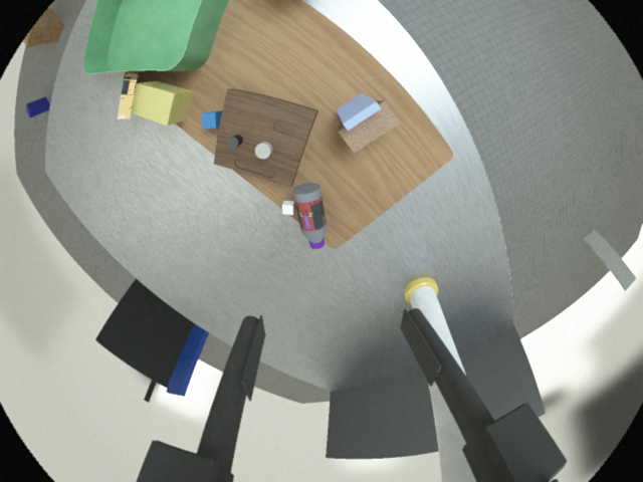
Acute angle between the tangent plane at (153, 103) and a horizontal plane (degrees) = 0
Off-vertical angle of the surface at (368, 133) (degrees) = 90
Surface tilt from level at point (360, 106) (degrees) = 79
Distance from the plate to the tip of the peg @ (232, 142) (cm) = 2.0
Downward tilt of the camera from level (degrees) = 53
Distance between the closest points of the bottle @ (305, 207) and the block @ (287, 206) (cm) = 0.8
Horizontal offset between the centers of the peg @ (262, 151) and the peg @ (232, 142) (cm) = 5.0
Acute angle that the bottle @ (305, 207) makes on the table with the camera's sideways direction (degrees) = 81
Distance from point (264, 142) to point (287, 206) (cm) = 12.5
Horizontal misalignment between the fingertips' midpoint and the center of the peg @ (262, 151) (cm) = 12.0
